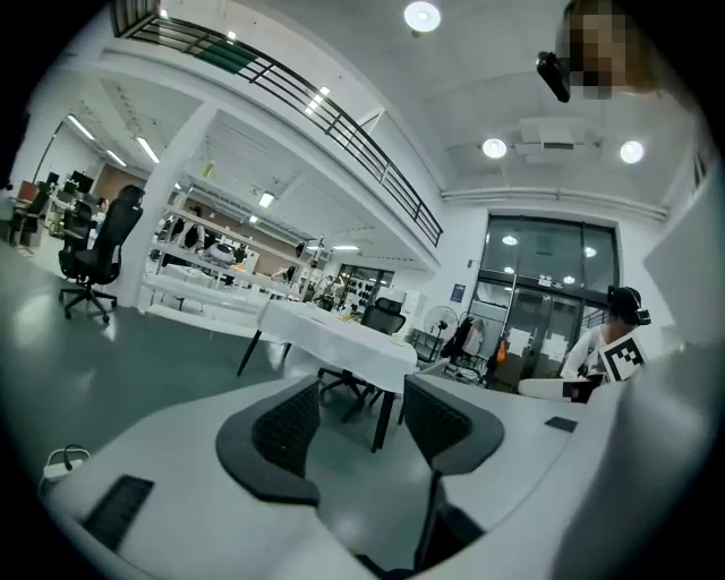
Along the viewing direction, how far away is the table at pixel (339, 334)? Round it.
approximately 1.0 m
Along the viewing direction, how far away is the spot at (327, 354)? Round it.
approximately 1.0 m
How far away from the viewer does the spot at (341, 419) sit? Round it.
approximately 1.2 m
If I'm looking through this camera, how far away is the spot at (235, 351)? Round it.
approximately 1.5 m
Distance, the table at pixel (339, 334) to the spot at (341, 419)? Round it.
approximately 0.8 m
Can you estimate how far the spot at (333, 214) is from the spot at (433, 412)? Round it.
approximately 4.3 m
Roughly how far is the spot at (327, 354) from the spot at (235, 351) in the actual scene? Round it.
approximately 1.3 m
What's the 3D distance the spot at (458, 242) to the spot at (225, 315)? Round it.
approximately 5.7 m
